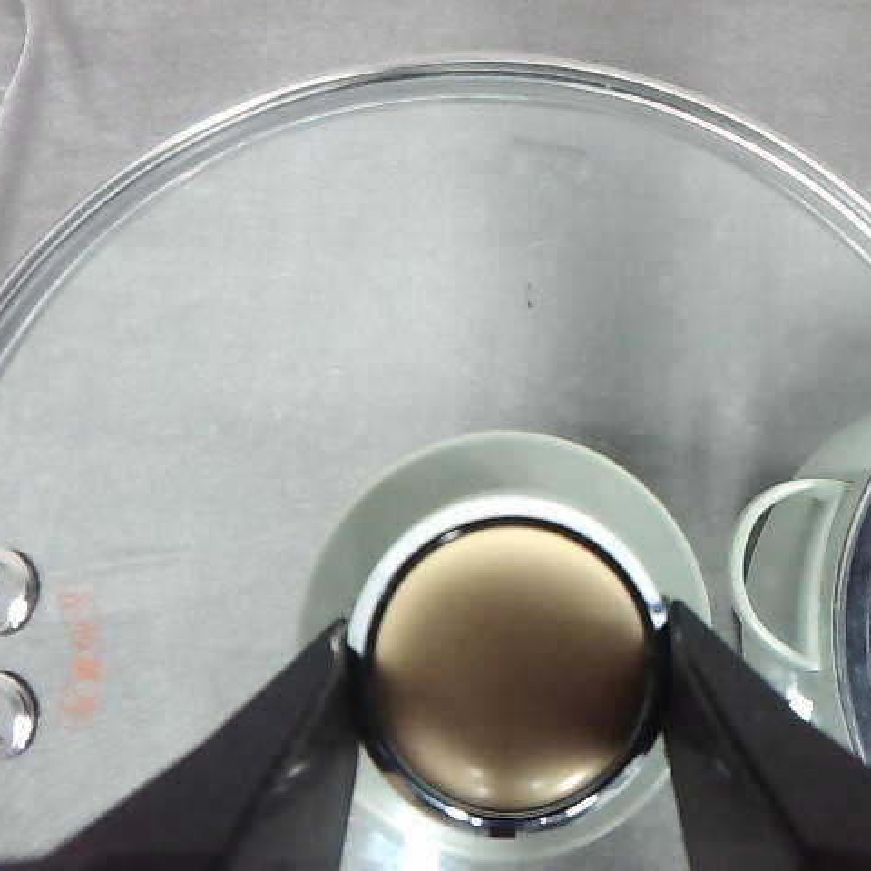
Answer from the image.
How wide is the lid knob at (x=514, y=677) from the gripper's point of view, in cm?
4.2 centimeters.
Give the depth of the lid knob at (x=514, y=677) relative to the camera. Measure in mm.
110 millimeters.
